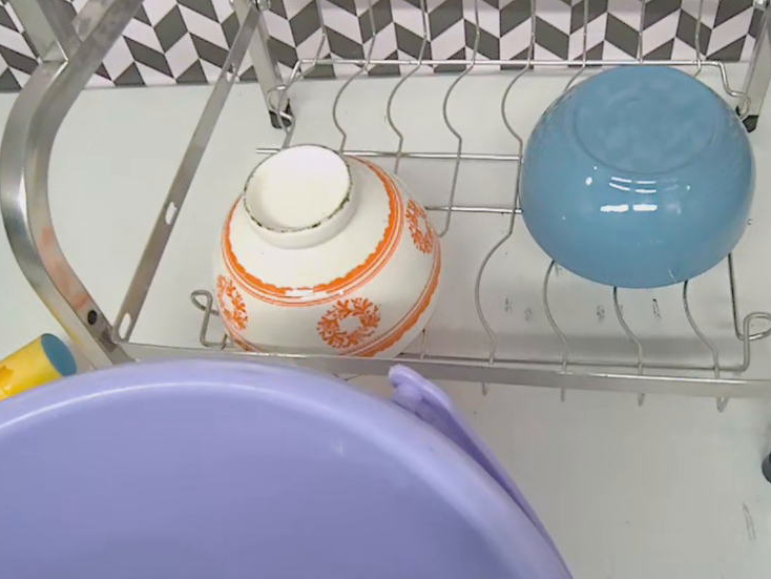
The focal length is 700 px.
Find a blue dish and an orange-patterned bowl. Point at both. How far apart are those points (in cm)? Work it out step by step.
Blue dish: pixel (637, 163), depth ≈ 30.9 cm
Orange-patterned bowl: pixel (329, 263), depth ≈ 29.5 cm
Gap in the image plane ≈ 13.9 cm
Depth gap = 30.9 - 29.5 = 1.4 cm
Total distance = √(gap in the image plane² + depth gap²) = √(13.9² + 1.4²) = 14.0 cm
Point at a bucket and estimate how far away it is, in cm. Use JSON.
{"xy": [104, 561], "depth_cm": 20.5}
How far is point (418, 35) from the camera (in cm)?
48.7
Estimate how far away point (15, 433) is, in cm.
16.9
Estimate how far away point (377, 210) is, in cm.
30.5
